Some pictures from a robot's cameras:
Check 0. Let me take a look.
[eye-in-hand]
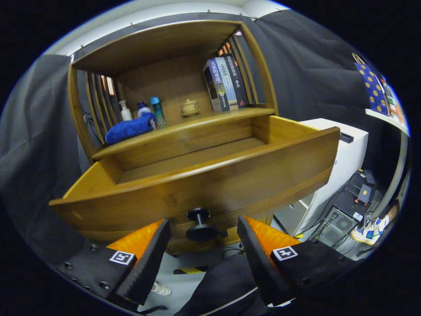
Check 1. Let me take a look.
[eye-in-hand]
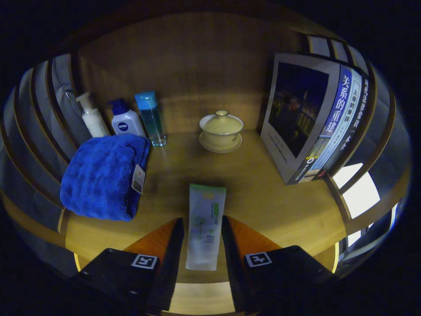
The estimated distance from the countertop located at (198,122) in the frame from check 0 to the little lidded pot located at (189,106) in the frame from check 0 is 25 cm.
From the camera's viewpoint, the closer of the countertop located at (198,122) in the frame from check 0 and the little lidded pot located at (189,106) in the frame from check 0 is the countertop.
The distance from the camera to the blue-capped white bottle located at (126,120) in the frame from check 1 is 25 cm.
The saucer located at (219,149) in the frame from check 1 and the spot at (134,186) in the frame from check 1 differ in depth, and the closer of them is the spot at (134,186) in the frame from check 1.
